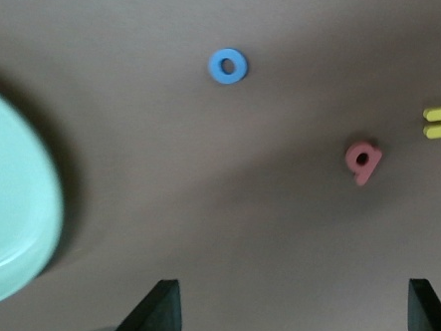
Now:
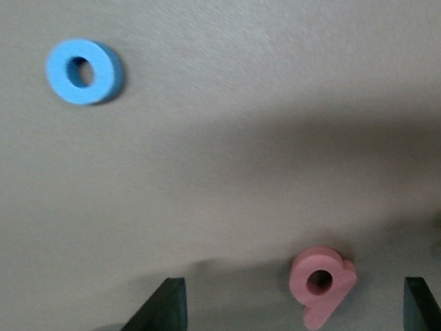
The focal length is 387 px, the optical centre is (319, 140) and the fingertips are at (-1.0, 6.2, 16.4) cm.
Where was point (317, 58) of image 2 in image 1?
[348, 41]
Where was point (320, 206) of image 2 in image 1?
[357, 119]
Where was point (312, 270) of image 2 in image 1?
[357, 154]
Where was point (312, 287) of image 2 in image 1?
[358, 162]
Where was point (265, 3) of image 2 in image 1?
[319, 16]
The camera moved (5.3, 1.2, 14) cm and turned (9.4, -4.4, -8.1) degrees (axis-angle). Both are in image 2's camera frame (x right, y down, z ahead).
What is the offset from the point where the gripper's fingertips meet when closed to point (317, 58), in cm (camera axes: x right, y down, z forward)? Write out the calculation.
Match in image 1: (348, 41)
Lens distortion: small
With the camera's turn undone = (348, 41) rotated by (-9.4, 4.4, 8.1) degrees = (386, 113)
Disparity in x = 386 - 317 = 69 px
Pixels from centre = 386 - 319 = 67 px
Depth = (focal length * move right - pixels from centre * move ahead) / disparity = (387 * 5.3 - 67 * 14) / 69 = (2051.1 - 938) / 69 = 1113.1 / 69 = 16.1 cm
Right of the camera = (x - centre x) * depth / focal length = (317 - 319) * 16.1 / 387 = -0.1 cm
Down from the camera = (y - centre y) * depth / focal length = (58 - 140) * 16.1 / 387 = -3.4 cm
Offset = (right, down, depth) - fingertips = (-0.1, -3.4, 16.1) - (-1.0, 6.2, 16.4) = (0.9, -9.6, -0.3) cm
Between the fingers? no
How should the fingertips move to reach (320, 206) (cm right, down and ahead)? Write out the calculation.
Match in image 1: (357, 119)
Lens distortion: small
With the camera's turn undone = (357, 119) rotated by (-9.4, 4.4, 8.1) degrees = (386, 190)
Disparity in x = 386 - 320 = 66 px
Pixels from centre = 386 - 319 = 67 px
Depth = (focal length * move right - pixels from centre * move ahead) / disparity = (387 * 5.3 - 67 * 14) / 66 = (2051.1 - 938) / 66 = 1113.1 / 66 = 16.9 cm
Right of the camera = (x - centre x) * depth / focal length = (320 - 319) * 16.9 / 387 = 0.0 cm
Down from the camera = (y - centre y) * depth / focal length = (206 - 140) * 16.9 / 387 = 2.9 cm
Offset = (right, down, depth) - fingertips = (0.0, 2.9, 16.9) - (-1.0, 6.2, 16.4) = (1.0, -3.3, 0.5) cm
Between the fingers? no
